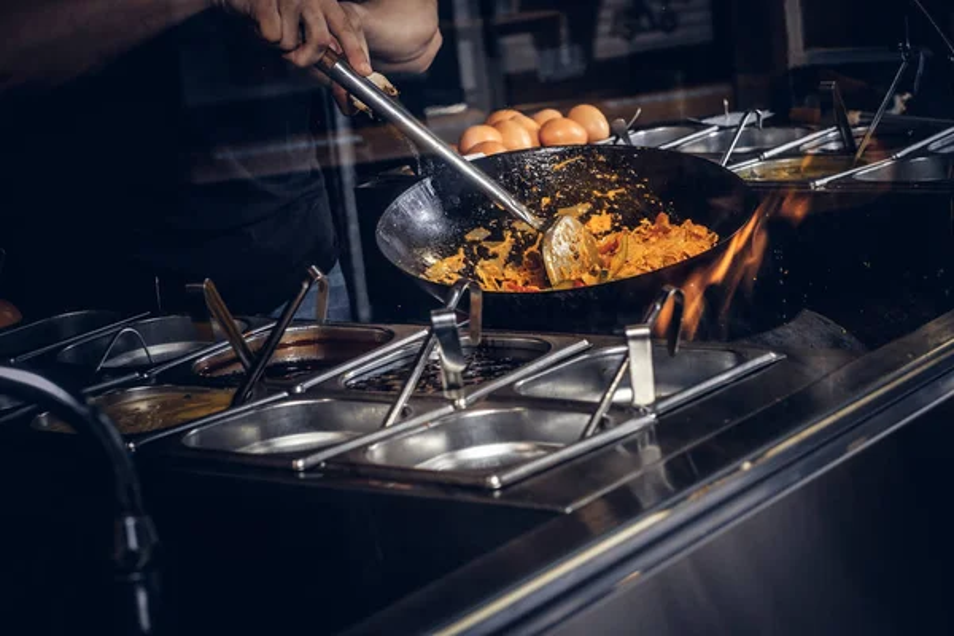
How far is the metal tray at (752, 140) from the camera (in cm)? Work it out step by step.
Opposite edges: (676, 148), (810, 132)
Physical span ≈ 13.1 cm
Span in the image = √((810 - 676)² + (148 - 132)²) = 135 px
Focal length ≈ 2080 px
Distance from the camera = focal length · physical span / span in the image = 2080 · 13.1 / 135 = 201.8 cm
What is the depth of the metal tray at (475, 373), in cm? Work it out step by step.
Opposite edges: (325, 390), (591, 344)
Physical span ≈ 17.0 cm
Span in the image = √((591 - 325)² + (390 - 344)²) = 270 px
Distance from the camera = focal length · physical span / span in the image = 2080 · 17.0 / 270 = 131.0 cm
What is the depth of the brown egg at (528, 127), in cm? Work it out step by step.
Opposite edges: (516, 113), (539, 145)
Physical span ≈ 4.0 cm
Span in the image = √((539 - 516)² + (145 - 113)²) = 39 px
Distance from the camera = focal length · physical span / span in the image = 2080 · 4.0 / 39 = 213.3 cm
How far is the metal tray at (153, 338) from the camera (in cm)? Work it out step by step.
Opposite edges: (58, 361), (214, 323)
Physical span ≈ 11.4 cm
Span in the image = √((214 - 58)² + (361 - 323)²) = 161 px
Distance from the camera = focal length · physical span / span in the image = 2080 · 11.4 / 161 = 147.3 cm
